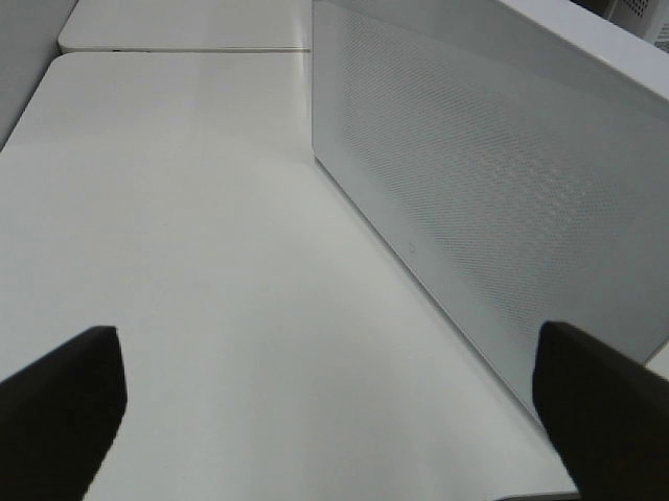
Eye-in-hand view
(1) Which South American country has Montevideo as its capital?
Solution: Uruguay
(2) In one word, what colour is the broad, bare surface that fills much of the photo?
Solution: White
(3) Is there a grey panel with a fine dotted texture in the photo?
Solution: Yes, a grey panel with a fine dotted texture is in view.
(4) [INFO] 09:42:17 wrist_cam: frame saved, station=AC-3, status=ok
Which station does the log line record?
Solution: The log line records station AC-3.
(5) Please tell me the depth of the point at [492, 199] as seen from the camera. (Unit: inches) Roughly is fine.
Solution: From where the picture was taken, the point at [492, 199] is about 12 inches away.
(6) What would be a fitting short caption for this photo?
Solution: Grey textured panel beside a bare white surface
